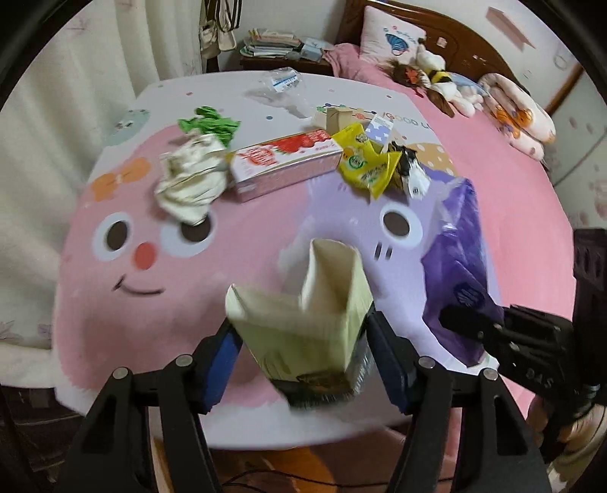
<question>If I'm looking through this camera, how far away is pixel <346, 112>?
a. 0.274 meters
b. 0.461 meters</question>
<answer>a</answer>
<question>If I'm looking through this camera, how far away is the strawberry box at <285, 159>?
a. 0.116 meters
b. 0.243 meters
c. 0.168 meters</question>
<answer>b</answer>
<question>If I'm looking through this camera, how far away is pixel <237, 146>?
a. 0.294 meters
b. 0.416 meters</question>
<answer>a</answer>
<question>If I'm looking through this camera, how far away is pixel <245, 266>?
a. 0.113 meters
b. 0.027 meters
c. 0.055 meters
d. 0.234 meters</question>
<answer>d</answer>
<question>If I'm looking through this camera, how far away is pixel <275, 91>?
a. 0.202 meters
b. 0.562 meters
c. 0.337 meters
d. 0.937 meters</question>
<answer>c</answer>
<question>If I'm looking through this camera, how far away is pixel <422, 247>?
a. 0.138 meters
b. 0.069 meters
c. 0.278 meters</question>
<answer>c</answer>
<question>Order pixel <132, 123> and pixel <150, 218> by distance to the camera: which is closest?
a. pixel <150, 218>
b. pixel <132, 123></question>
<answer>a</answer>
